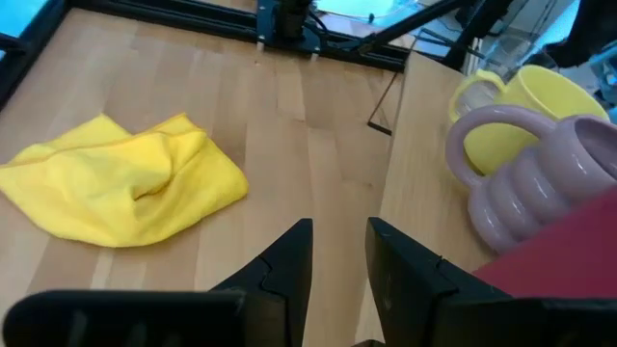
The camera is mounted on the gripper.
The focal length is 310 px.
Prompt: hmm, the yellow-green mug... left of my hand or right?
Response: right

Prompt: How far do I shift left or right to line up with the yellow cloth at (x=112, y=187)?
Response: 213 millimeters left or so.

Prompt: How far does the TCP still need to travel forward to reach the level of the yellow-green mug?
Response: It's 171 millimeters.

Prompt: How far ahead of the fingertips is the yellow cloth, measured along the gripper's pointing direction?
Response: 194 millimeters more.

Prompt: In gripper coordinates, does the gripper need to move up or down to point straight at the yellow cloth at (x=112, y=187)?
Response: Move the gripper down.

